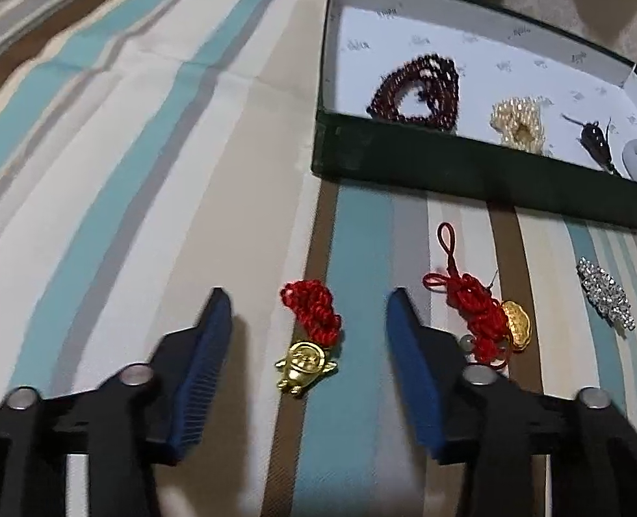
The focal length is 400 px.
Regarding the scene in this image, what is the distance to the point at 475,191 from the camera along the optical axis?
6.90 inches

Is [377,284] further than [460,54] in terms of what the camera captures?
No

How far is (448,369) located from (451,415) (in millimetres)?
14

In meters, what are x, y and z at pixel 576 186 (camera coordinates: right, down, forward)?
(0.127, -0.030, 0.165)

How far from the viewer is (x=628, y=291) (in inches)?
6.42

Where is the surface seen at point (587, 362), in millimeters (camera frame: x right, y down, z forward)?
(114, 49, 139)

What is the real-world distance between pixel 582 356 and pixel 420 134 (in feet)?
0.388

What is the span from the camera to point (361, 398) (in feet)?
0.406

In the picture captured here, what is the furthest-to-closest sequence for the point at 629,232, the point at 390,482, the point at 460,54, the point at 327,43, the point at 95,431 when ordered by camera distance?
the point at 460,54
the point at 327,43
the point at 629,232
the point at 390,482
the point at 95,431

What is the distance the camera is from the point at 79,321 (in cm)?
12.0

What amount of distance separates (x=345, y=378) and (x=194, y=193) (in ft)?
0.308

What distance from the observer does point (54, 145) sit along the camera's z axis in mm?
159

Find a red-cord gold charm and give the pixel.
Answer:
[307,353]

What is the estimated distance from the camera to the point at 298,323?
13.5cm

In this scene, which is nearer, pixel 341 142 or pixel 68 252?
pixel 68 252

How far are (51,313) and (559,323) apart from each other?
19.9cm

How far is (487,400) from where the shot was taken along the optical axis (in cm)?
7.2

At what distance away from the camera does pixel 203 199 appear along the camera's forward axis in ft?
0.515
